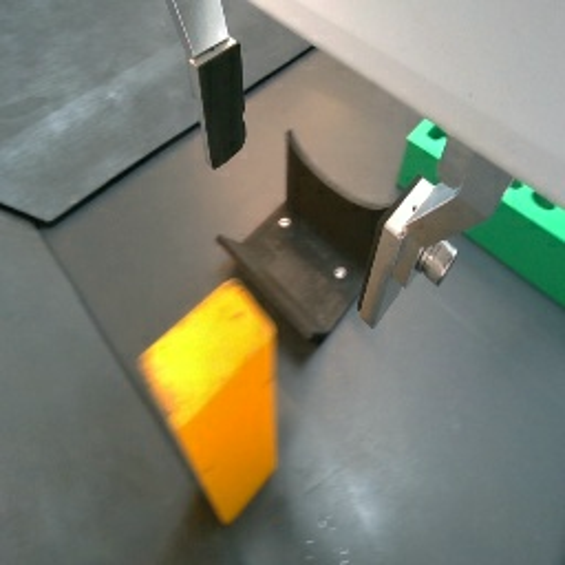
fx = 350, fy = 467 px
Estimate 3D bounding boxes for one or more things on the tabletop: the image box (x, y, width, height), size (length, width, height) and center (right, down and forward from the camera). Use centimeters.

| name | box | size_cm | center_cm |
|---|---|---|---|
| yellow wooden block | [139, 280, 137, 243] | [5.2, 3.5, 15.0] | [-3.1, 6.7, 20.6] |
| black curved bracket | [218, 132, 168, 208] | [11.7, 10.8, 5.5] | [1.5, -2.3, 33.4] |

